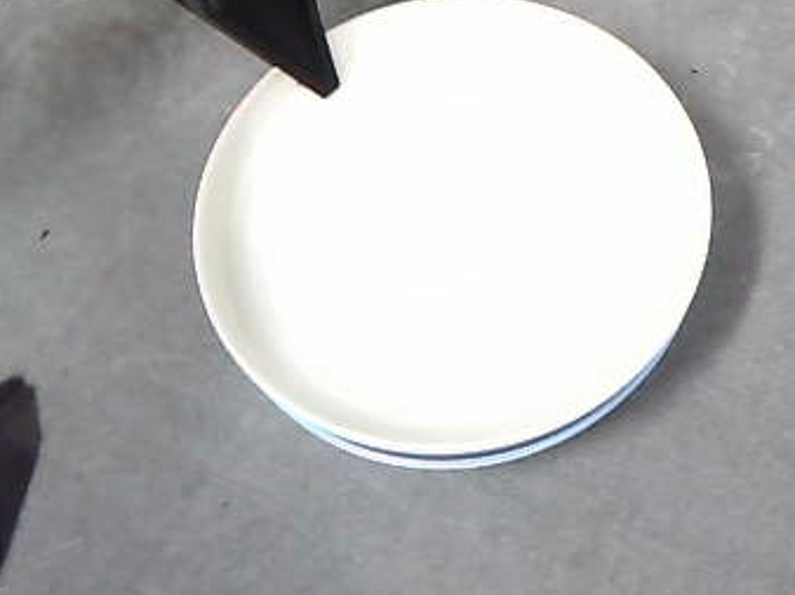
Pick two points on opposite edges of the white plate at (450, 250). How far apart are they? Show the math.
Real span ≈ 20.3 cm
Edges: (243, 368), (664, 87)
Apparent span = sqrt((664 - 243)^2 + (368 - 87)^2) = 506 px
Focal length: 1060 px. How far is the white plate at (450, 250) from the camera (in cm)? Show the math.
Distance = focal length * real span / apparent span = 1060 * 20.3 / 506 = 42.5 cm
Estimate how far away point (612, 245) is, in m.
0.427
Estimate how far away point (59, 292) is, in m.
0.484
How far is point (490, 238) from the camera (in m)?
0.441
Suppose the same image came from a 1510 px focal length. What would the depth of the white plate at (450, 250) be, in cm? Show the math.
Distance = focal length * real span / apparent span = 1510 * 20.3 / 506 = 60.6 cm
